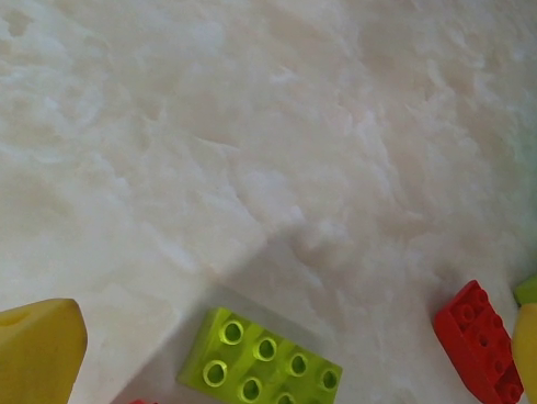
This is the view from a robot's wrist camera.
In a left-to-right scan of the image, is the red curved lego at 483,344 met after or before the midpoint? After.
Approaching the red curved lego at 483,344 to sweep it over to the lime lego at 261,366: come at it from the left or right, in camera terms? Right.
